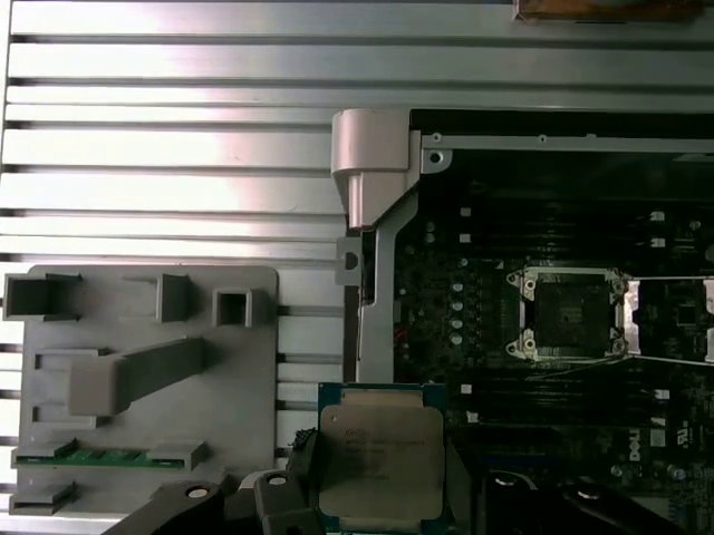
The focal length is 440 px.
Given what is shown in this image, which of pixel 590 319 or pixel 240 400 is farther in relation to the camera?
pixel 240 400

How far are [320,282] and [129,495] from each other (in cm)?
23.9

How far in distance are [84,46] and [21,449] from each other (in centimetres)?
35.1

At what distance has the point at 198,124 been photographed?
38.9 centimetres

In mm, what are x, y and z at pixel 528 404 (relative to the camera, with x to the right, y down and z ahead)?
(135, 103, 344)

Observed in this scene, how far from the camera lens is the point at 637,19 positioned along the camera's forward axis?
14.88 inches

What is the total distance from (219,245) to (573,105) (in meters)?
0.33

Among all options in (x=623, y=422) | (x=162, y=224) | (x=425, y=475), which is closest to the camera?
(x=425, y=475)

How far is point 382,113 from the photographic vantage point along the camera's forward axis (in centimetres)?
20.9

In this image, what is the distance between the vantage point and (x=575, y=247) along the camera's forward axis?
0.35 meters

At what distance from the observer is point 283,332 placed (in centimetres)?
37.6

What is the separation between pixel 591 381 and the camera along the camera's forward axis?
1.127ft

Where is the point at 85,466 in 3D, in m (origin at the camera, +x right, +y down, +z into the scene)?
(-0.209, 0.151, 0.340)

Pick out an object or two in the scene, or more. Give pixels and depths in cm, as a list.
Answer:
- cpu (382, 457): 15.1 cm
- open socket (569, 315): 34.7 cm

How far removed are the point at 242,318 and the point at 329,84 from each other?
216 mm

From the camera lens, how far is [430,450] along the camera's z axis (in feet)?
0.49

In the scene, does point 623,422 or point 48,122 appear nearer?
point 623,422

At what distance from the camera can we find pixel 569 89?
0.38 meters
